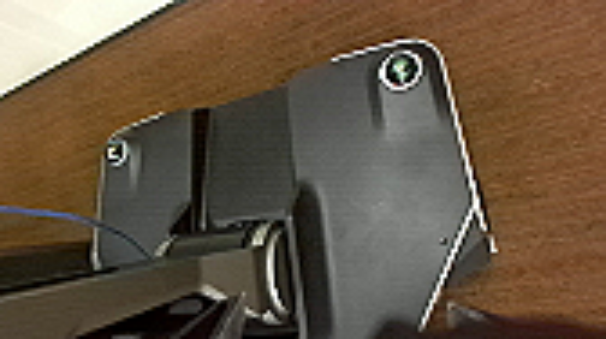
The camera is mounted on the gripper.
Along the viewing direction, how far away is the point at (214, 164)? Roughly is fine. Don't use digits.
Fifty-nine centimetres
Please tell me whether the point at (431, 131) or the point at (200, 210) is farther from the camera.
The point at (200, 210)
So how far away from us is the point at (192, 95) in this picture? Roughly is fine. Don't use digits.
Seventy-two centimetres
